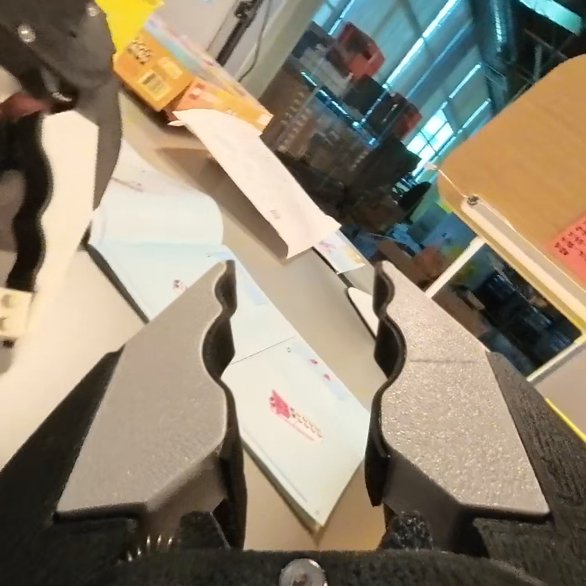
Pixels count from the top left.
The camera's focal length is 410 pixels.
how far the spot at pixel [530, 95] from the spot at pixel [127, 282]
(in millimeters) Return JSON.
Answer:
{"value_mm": 479}
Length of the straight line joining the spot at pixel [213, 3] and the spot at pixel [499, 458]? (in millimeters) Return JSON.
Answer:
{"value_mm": 3975}
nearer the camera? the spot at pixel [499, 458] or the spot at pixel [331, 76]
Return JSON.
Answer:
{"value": "spot at pixel [499, 458]"}
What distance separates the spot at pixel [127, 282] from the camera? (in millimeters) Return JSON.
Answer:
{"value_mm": 233}
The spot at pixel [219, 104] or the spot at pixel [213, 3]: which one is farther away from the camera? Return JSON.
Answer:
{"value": "spot at pixel [213, 3]"}
